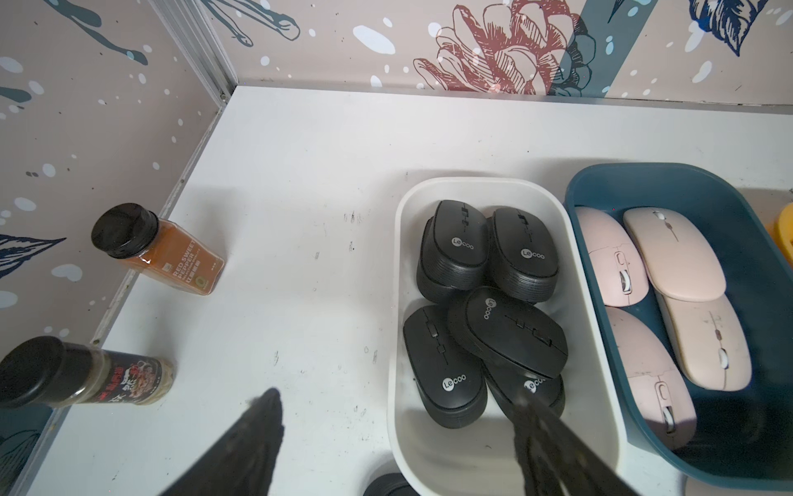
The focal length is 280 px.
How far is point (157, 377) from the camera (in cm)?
25.5
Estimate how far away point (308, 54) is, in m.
0.449
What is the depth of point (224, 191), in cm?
36.9
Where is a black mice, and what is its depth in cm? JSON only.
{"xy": [447, 370], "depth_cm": 23.7}
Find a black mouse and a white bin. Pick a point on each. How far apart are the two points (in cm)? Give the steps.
Black mouse: pixel (524, 259), depth ≈ 24.0 cm
White bin: pixel (450, 462), depth ≈ 23.2 cm
Offset across the image ≈ 17.1 cm
Depth offset = 24.0 - 23.2 = 0.8 cm
Straight-line distance = √(offset across the image² + depth offset²) = √(17.1² + 0.8²) = 17.1 cm
